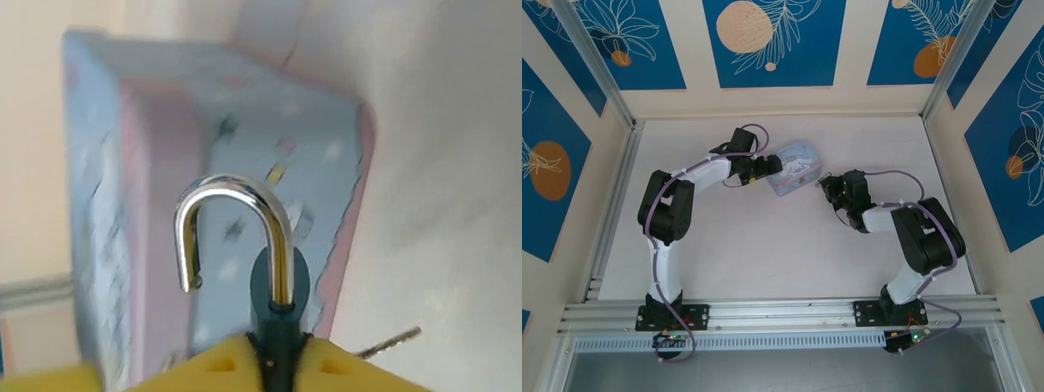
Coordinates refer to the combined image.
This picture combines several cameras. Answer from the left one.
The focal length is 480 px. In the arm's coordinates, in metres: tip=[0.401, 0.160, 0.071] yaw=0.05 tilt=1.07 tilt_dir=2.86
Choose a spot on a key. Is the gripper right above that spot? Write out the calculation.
Key: pixel (391, 342)
Spot straight below the gripper: (481, 306)
Error right in the image ≈ -0.032 m
Error up in the image ≈ -0.023 m
Image right, in the arm's axes = (cos(yaw), sin(yaw)) = (cos(0.05), sin(0.05)) = (0.999, 0.050)
Image up, in the arm's axes = (-sin(yaw), cos(yaw)) = (-0.050, 0.999)
Move = error right * image right + error up * image up = -0.032 * (0.999, 0.050) + (-0.023) * (-0.050, 0.999) = (-0.031, -0.025) m
Target = tip + move = (0.401, 0.160) + (-0.031, -0.025) = (0.370, 0.135) m
Length of the move = sqrt((-0.031)^2 + (-0.025)^2) = 0.040 m
Lined up (within 0.02 m)? 0.040 >= 0.02, so no
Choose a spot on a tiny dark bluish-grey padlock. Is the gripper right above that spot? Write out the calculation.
Tiny dark bluish-grey padlock: pixel (279, 318)
Spot straight below the gripper: (481, 306)
Error right in the image ≈ 0.008 m, after correcting for the viewing angle (in raw pixels, the point is left of the landing spot)
Error up in the image ≈ 0.015 m, after correcting for the viewing angle (in raw pixels, the point is below the landing spot)
Image right, in the arm's axes = (cos(yaw), sin(yaw)) = (cos(0.05), sin(0.05)) = (0.999, 0.050)
Image up, in the arm's axes = (-sin(yaw), cos(yaw)) = (-0.050, 0.999)
Move = error right * image right + error up * image up = 0.008 * (0.999, 0.050) + 0.015 * (-0.050, 0.999) = (0.007, 0.015) m
Target = tip + move = (0.401, 0.160) + (0.007, 0.015) = (0.408, 0.175) m
Length of the move = sqrt(0.007^2 + 0.015^2) = 0.017 m
Lined up (within 0.02 m)? 0.017 < 0.02, so yes
